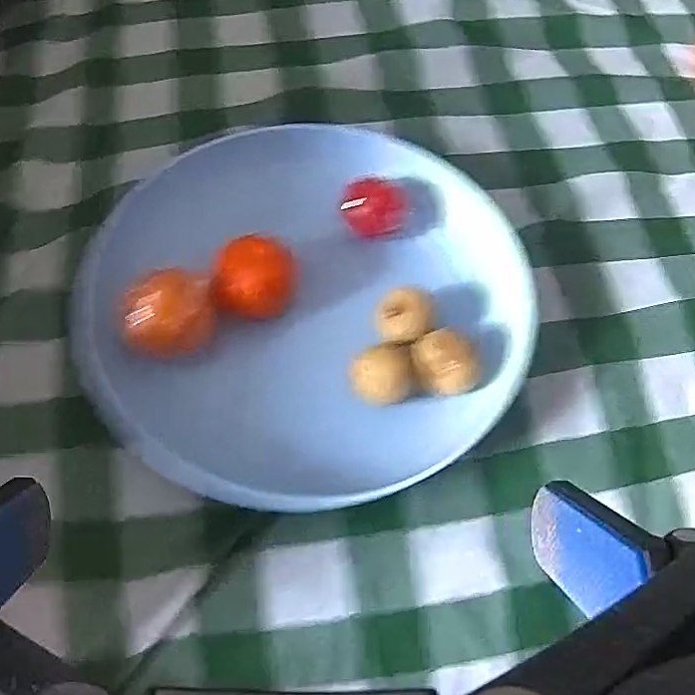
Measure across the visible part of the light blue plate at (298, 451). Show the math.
Real size ~ 20.3 cm
Opposite edges: (70, 341), (537, 296)
Size in the image = sqrt((537 - 70)**2 + (341 - 296)**2) = 469 px
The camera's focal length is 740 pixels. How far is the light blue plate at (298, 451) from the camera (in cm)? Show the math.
Distance = focal length * real size / size in the image = 740 * 20.3 / 469 = 32.0 cm
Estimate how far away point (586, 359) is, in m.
0.323
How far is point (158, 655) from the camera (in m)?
0.262
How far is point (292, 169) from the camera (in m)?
0.371
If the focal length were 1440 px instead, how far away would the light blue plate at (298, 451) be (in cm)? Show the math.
Distance = focal length * real size / size in the image = 1440 * 20.3 / 469 = 62.3 cm
